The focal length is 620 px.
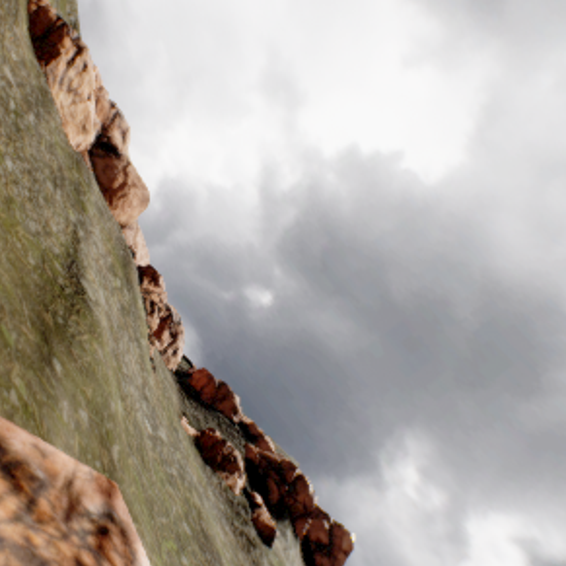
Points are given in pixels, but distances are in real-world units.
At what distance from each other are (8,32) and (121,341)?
27219 mm

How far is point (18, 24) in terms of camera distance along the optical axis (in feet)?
171

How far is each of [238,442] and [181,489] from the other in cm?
2572

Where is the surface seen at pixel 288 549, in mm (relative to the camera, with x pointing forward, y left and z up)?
(64492, -13, -27333)

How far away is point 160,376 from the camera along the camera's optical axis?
5886cm

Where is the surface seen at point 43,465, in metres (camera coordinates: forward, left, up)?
(7.39, 3.04, -2.30)

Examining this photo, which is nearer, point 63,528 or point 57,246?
point 63,528

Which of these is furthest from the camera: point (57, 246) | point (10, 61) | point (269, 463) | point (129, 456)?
point (269, 463)

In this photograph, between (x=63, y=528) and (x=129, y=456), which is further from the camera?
(x=129, y=456)

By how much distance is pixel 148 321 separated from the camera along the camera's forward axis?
60161mm

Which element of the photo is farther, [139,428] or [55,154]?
[55,154]

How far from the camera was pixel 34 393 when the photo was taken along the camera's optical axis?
23143 millimetres

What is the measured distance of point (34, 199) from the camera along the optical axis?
38029mm

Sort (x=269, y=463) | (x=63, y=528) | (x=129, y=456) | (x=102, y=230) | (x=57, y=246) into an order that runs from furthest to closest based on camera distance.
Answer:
1. (x=269, y=463)
2. (x=102, y=230)
3. (x=57, y=246)
4. (x=129, y=456)
5. (x=63, y=528)

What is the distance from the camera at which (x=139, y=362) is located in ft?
162

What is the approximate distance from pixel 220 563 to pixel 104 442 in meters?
18.3

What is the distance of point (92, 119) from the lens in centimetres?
6347

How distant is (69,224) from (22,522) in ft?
128

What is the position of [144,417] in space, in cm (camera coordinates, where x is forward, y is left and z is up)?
(4465, 1045, -990)

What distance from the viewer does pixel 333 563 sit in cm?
7553

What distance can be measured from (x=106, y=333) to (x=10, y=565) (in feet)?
108

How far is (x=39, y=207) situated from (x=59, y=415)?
59.3 feet

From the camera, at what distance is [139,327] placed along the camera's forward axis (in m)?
53.7
